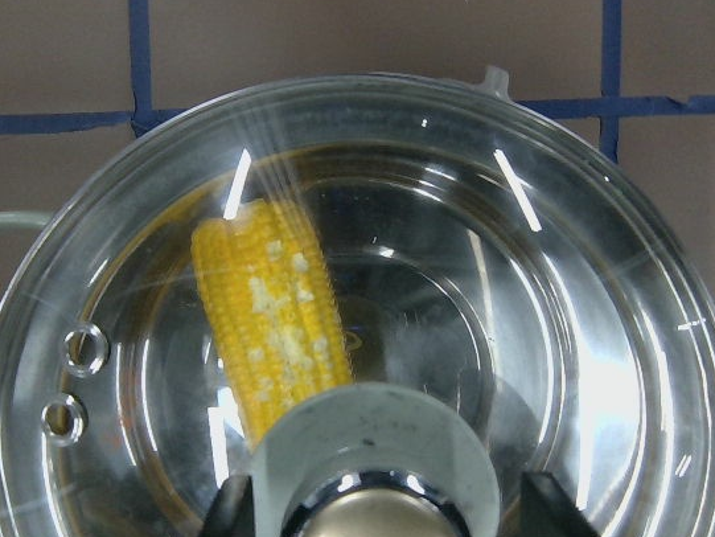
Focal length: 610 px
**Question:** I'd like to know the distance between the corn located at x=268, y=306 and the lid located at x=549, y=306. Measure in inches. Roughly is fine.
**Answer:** 4 inches

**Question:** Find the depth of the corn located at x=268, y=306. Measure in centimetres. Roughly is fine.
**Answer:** 23 centimetres

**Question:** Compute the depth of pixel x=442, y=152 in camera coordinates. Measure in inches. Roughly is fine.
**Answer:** 8 inches

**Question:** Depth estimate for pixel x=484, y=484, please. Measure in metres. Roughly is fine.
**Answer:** 0.16 metres

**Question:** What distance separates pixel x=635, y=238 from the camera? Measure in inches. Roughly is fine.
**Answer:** 8 inches

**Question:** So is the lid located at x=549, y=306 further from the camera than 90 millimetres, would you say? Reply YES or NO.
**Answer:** YES

